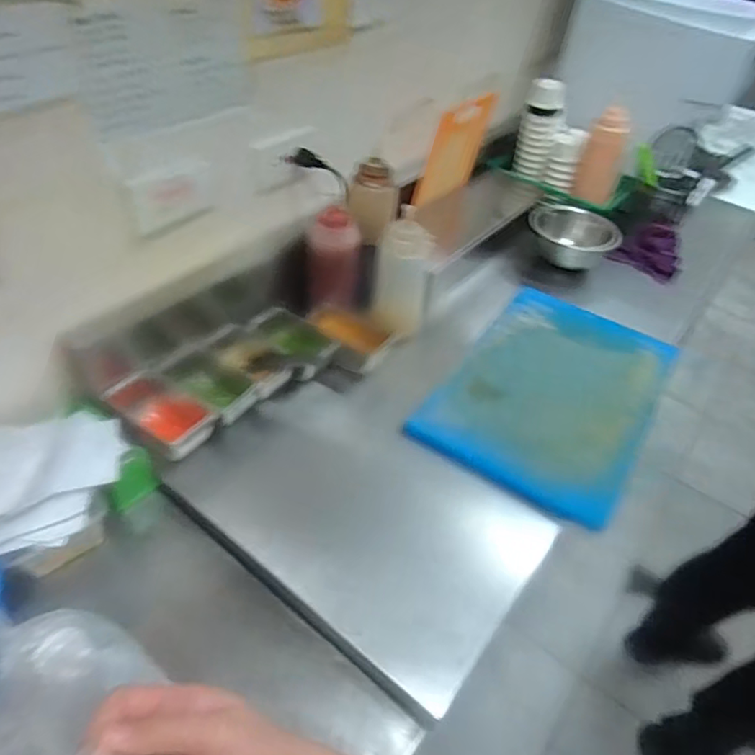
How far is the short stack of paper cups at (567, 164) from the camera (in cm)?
128.1
